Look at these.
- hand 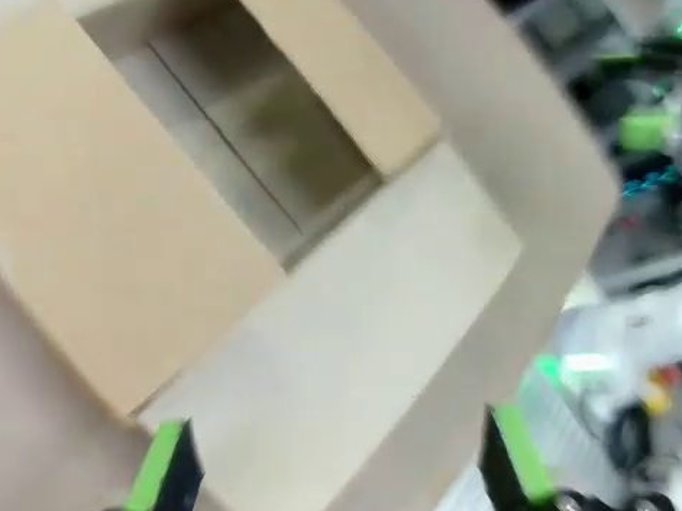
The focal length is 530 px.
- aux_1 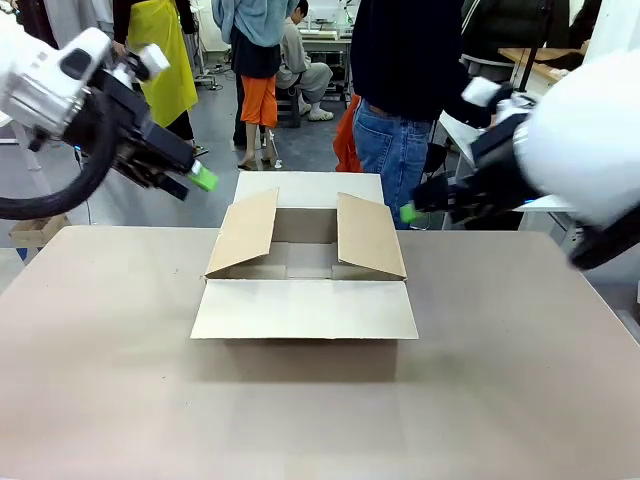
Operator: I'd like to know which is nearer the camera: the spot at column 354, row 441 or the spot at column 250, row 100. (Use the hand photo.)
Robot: The spot at column 354, row 441
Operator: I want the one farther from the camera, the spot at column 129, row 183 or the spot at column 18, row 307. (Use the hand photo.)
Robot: The spot at column 18, row 307
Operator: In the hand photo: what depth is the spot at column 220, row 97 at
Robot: Approx. 46.7 centimeters
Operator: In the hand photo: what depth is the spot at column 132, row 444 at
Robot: Approx. 35.5 centimeters
